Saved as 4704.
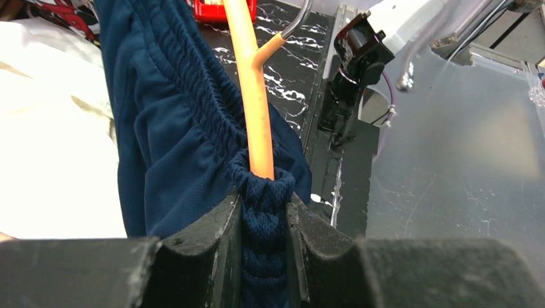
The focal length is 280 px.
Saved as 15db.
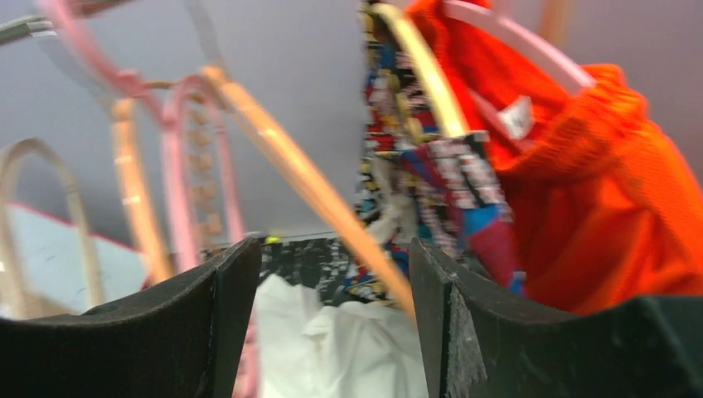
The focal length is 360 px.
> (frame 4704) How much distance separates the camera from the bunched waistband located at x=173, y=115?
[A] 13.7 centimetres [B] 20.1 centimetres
[B]
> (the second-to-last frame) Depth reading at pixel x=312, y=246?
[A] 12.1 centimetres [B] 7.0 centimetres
[B]
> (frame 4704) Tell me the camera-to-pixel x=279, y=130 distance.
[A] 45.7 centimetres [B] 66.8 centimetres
[A]
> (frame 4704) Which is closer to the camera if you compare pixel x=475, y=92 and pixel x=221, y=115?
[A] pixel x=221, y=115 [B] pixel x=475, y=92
[A]
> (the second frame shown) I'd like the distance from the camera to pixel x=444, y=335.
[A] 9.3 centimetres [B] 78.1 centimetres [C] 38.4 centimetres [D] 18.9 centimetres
[A]
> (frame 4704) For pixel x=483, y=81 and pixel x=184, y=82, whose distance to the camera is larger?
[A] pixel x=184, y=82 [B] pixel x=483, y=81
[B]
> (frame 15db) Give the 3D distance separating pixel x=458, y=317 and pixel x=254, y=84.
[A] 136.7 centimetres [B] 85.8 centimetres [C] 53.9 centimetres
[C]
